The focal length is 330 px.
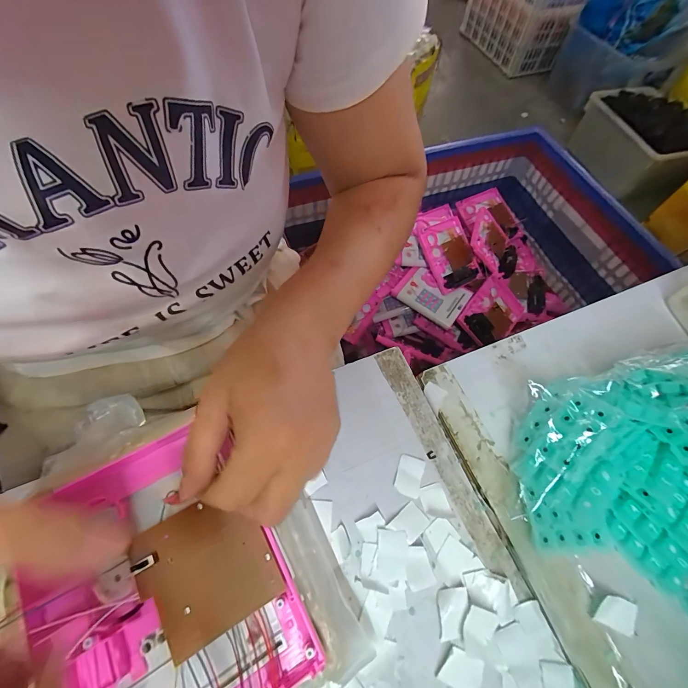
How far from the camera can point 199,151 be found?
165 mm

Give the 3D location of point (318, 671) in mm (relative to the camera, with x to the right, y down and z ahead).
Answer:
(-14, 181, 185)

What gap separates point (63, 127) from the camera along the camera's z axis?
142 millimetres

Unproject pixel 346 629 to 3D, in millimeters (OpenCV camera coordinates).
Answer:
(2, 172, 202)

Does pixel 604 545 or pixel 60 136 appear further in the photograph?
pixel 604 545

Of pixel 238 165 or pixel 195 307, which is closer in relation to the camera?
pixel 238 165

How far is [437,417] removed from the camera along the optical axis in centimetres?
28.9

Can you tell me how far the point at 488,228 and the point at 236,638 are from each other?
894 mm

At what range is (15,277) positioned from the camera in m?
0.164

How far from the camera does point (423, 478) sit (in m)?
0.266

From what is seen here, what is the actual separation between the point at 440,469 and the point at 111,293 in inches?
10.27

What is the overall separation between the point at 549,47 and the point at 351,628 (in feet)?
8.386

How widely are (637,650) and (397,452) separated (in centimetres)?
19.4

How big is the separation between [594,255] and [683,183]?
661 millimetres

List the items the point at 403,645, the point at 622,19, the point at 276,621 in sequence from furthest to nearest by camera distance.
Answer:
1. the point at 622,19
2. the point at 403,645
3. the point at 276,621

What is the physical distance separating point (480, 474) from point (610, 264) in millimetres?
858

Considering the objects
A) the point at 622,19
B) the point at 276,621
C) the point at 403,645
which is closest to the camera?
the point at 276,621

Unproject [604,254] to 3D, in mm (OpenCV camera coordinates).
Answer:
(649, -223, 832)

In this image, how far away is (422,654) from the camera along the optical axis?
21.9 cm

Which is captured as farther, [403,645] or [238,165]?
[403,645]

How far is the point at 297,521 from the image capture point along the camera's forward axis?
0.226 meters

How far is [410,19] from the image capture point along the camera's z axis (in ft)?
0.713

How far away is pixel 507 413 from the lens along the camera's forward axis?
284 millimetres
